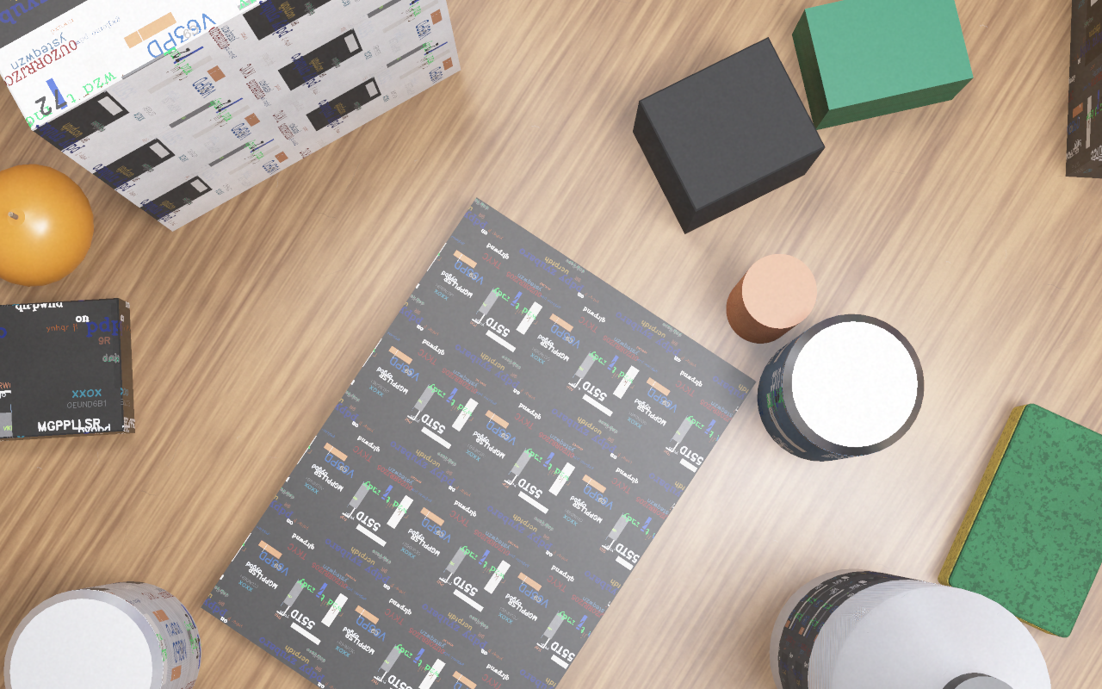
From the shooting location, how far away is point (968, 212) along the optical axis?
104.2cm

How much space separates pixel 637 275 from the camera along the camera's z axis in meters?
1.04

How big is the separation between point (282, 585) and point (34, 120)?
0.32 metres

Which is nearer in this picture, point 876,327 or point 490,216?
point 876,327

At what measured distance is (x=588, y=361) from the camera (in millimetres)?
1003

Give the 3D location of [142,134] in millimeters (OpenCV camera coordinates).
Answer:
(-175, -90, 846)

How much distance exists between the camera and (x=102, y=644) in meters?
0.92

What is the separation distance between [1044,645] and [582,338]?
28.8 cm

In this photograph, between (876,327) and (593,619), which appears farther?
(593,619)

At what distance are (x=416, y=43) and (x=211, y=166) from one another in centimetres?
11.6

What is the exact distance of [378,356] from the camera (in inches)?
39.52

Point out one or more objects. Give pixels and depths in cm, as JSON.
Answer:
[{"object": "block", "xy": [879, 58], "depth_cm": 99.4}, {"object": "can", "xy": [841, 389], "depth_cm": 91.3}]

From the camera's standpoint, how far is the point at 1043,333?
1.04 metres

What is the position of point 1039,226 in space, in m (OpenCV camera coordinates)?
(0.258, -0.062, 1.042)

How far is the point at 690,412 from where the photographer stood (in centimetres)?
100.1

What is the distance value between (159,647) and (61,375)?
16.8 centimetres

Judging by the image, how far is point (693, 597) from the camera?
40.40 inches
